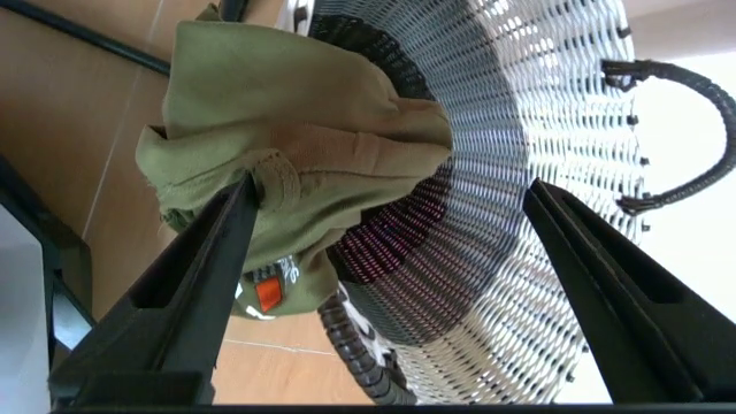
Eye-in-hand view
Tell me the distance from the viewpoint to the spot at pixel (124,154). Measure in cm.
roughly 54.8 centimeters
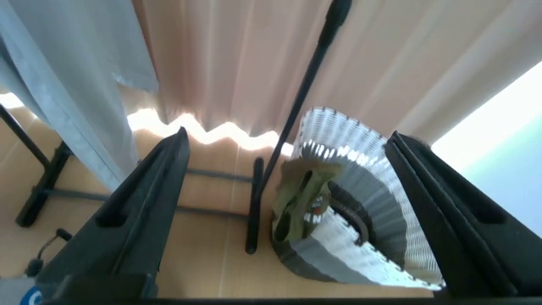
Tell me the distance from the viewpoint to the spot at pixel (408,87). Measure in cm.
roughly 100.5 centimeters
